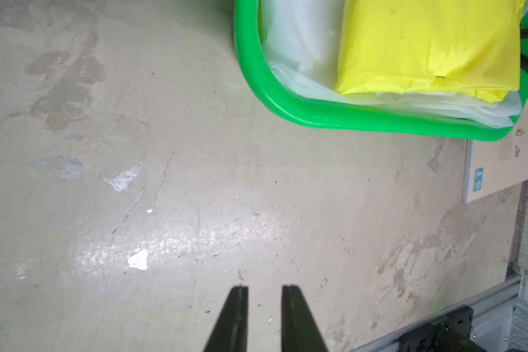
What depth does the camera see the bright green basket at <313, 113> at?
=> 0.191 m
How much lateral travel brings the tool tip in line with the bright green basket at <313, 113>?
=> 0.028 m to the right
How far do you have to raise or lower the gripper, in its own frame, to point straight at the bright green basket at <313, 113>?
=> 0.017 m up
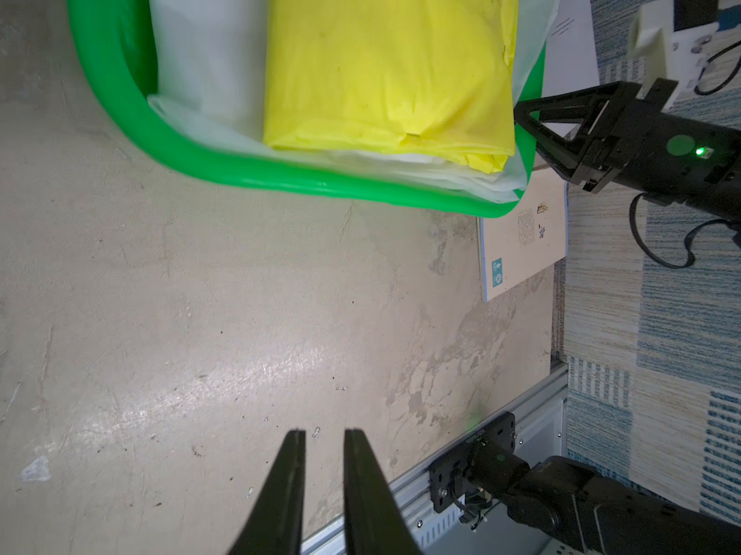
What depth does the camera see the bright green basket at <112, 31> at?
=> 0.144 m
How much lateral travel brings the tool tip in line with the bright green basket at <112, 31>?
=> 0.102 m to the left
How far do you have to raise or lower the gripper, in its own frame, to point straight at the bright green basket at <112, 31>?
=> 0.116 m up
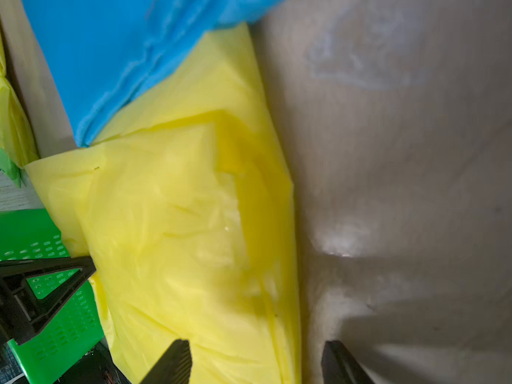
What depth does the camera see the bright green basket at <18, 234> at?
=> 0.305 m
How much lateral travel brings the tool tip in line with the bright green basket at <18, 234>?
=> 0.296 m to the left
